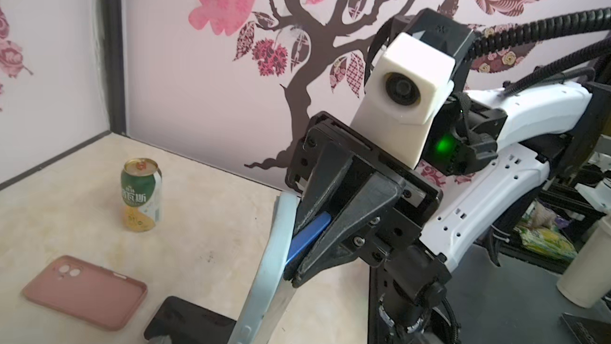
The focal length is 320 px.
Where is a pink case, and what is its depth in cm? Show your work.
Location: (79, 288)
Opposite edges: (39, 273), (136, 310)
Apparent size = √((136 - 39)² + (310 - 273)²) = 104 px
Real size ≈ 15.8 cm
Distance = focal length × real size / apparent size = 320 × 15.8 / 104 = 48.6 cm
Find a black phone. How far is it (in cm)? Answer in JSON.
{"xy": [198, 330], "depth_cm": 45.1}
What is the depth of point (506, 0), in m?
0.61
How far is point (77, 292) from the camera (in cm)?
46.1
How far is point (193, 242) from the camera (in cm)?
59.5
